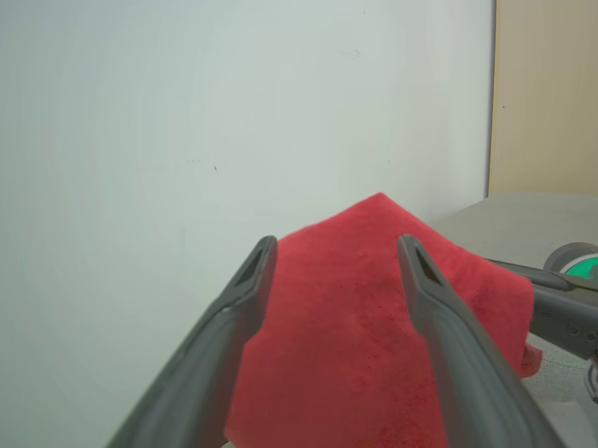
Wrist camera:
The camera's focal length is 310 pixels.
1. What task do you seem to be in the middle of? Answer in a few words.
Handling a red cloth
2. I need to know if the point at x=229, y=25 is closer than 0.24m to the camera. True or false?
false
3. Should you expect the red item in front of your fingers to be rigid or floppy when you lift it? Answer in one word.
Floppy
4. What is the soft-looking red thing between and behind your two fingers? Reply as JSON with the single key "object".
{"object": "cloth"}
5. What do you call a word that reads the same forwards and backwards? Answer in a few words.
A palindrome
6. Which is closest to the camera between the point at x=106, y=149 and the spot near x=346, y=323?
the spot near x=346, y=323
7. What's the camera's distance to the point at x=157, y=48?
0.492m
